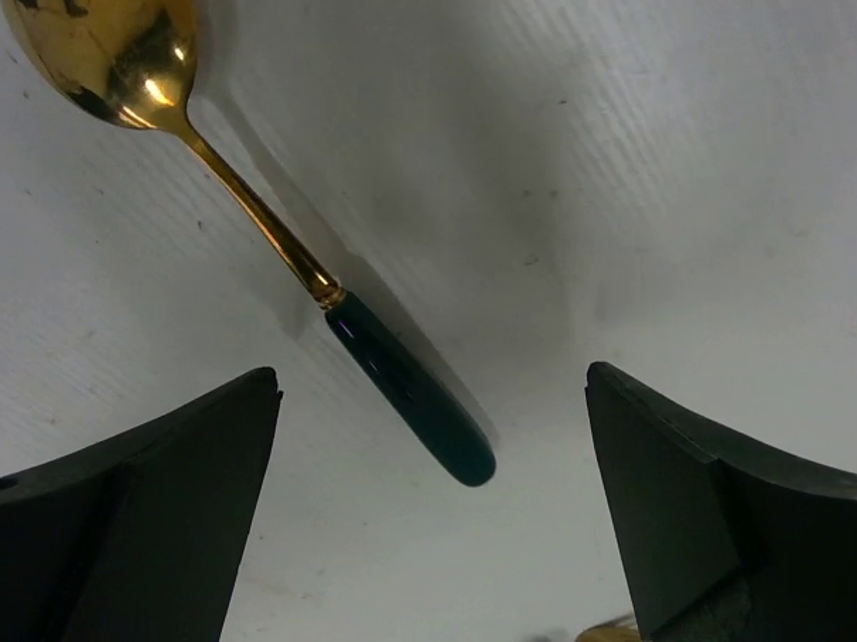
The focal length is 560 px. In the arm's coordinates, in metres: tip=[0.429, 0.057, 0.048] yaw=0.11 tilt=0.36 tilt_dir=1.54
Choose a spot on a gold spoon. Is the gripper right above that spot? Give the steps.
Gold spoon: at (106, 30)
Spot straight below the gripper: (430, 344)
Gap right in the image ≈ -0.061 m
Gap up in the image ≈ 0.084 m
Image right, in the arm's axes = (cos(yaw), sin(yaw)) = (cos(0.11), sin(0.11)) = (0.994, 0.110)
Image up, in the arm's axes = (-sin(yaw), cos(yaw)) = (-0.110, 0.994)
Move = gap right × image right + gap up × image up = -0.061 × (0.994, 0.110) + 0.084 × (-0.110, 0.994) = (-0.070, 0.077) m
Target = tip + move = (0.429, 0.057) + (-0.070, 0.077) = (0.359, 0.134) m
Distance to move = √((-0.070)² + 0.077²) = 0.104 m
Lined up (within 0.02 m)? 0.104 ≥ 0.02, so no
